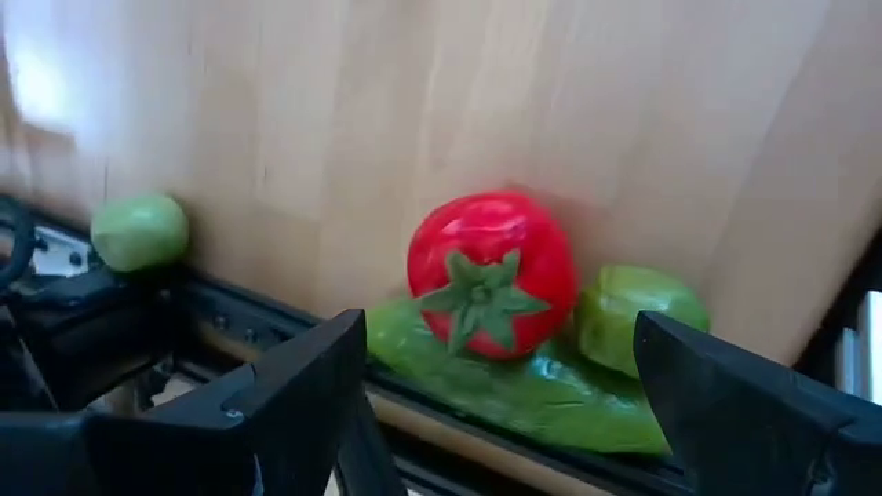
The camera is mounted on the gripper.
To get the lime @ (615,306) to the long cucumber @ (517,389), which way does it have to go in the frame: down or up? down
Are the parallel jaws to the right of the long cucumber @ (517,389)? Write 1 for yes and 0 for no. 0
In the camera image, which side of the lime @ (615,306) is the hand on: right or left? left
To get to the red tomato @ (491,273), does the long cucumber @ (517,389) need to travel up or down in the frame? up
